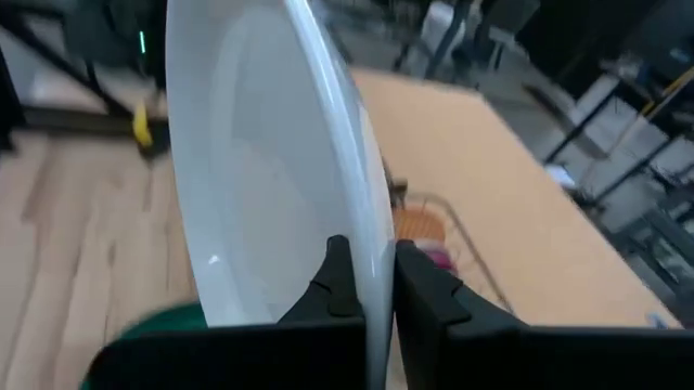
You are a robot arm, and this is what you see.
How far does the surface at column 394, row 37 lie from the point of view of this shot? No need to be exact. Estimated at 3.33 m.
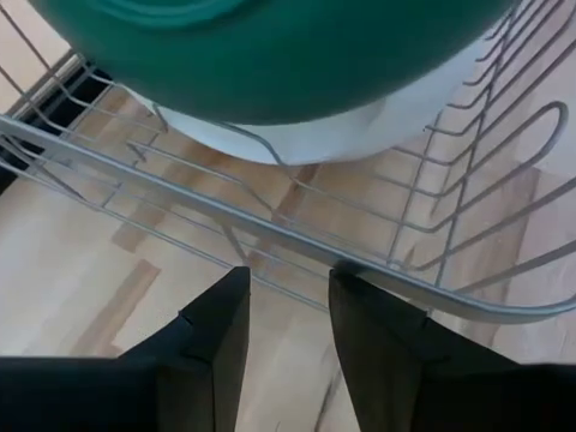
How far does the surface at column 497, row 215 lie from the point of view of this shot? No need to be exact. Estimated at 0.27 m.
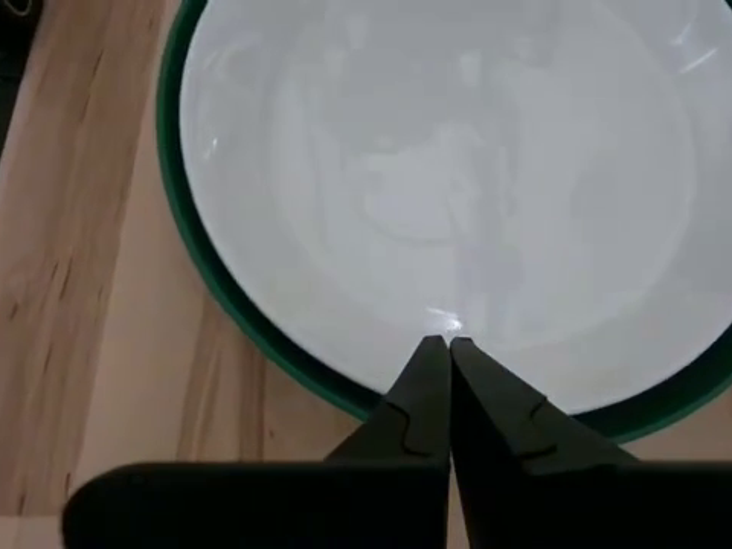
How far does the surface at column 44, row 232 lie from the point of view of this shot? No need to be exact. Estimated at 0.20 m.
